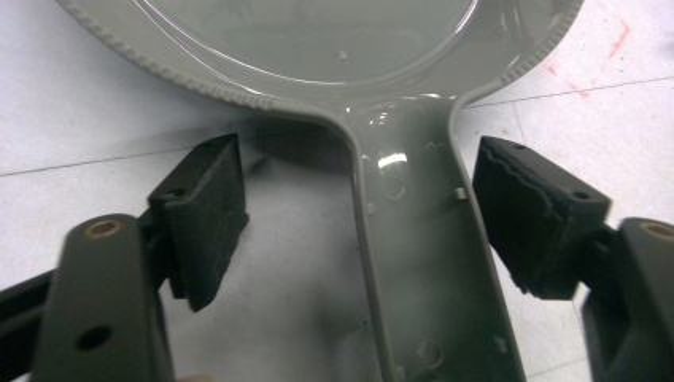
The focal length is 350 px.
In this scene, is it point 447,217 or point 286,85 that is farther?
point 286,85

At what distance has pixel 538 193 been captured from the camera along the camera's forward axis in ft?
0.216

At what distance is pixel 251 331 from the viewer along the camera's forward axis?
3.79 inches

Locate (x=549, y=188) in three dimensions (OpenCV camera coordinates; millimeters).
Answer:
(40, -1, 65)

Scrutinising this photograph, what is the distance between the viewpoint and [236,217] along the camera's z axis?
0.084m

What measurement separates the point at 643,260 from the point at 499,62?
0.212 feet

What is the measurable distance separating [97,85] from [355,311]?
10.1 cm

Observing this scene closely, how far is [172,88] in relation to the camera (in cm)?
10.4

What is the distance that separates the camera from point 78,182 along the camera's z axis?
0.095 m

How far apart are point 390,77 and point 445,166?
0.040 meters

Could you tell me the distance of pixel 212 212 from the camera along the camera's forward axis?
7.0 centimetres

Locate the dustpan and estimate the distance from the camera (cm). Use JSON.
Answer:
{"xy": [342, 48], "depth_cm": 11.1}

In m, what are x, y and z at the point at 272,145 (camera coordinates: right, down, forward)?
(-0.020, -0.014, 0.107)

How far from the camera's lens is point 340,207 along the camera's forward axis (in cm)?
10.7

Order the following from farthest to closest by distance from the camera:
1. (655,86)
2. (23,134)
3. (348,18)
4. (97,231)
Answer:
(655,86)
(348,18)
(23,134)
(97,231)

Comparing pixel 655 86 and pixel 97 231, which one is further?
pixel 655 86

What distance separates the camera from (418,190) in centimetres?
8.2
